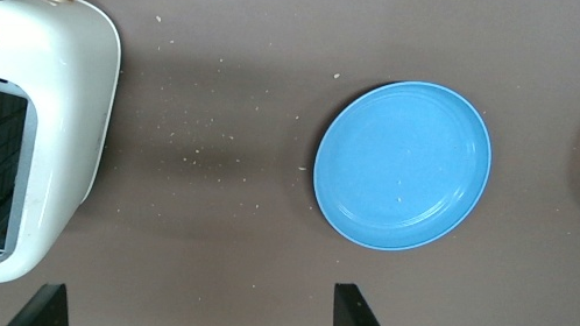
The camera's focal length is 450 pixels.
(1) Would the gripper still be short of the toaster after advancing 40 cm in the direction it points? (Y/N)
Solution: N
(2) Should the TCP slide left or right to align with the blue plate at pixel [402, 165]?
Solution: right
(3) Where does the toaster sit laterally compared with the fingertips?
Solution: 17.5 cm left
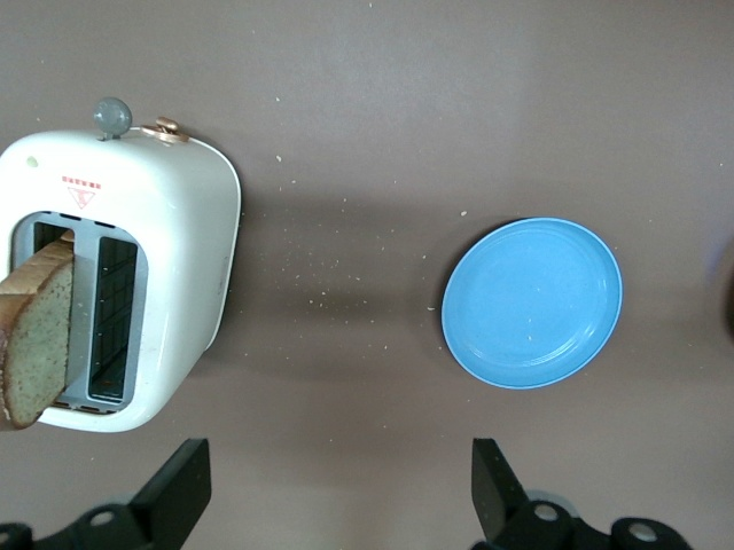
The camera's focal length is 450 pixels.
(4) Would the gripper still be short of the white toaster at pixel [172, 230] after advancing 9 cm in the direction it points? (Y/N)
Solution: Y
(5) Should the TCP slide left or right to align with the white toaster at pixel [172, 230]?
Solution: left
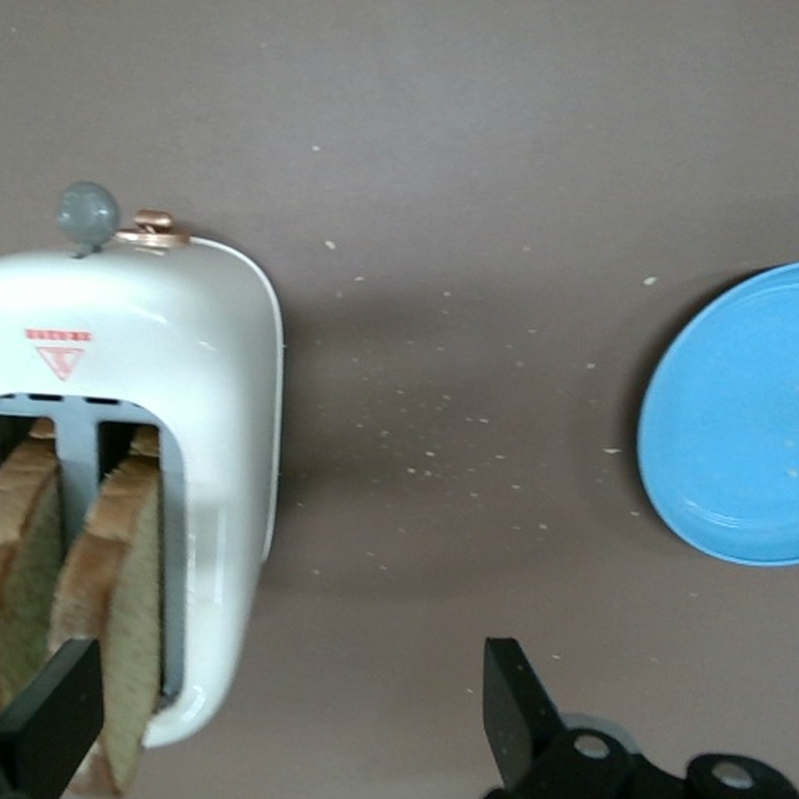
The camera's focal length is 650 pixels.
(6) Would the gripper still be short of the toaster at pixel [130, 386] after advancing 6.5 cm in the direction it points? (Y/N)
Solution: Y
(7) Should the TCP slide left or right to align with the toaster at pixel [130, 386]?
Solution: left
